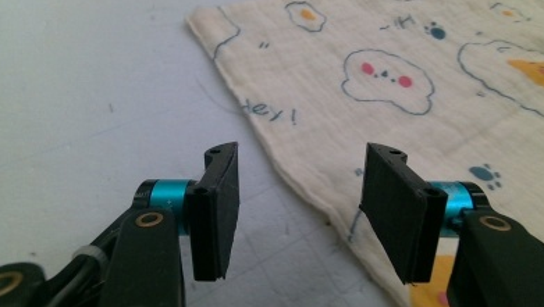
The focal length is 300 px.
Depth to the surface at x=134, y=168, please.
About 12.2 centimeters from the camera.
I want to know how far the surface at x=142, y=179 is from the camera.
About 12.0 centimeters from the camera.
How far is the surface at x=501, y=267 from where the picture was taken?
5.4 centimeters, roughly.
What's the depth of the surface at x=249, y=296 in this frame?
It's roughly 10.1 centimeters from the lens.
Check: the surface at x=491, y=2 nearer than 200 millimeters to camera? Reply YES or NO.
NO
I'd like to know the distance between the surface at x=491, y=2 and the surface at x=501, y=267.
Roughly 27.6 centimeters.
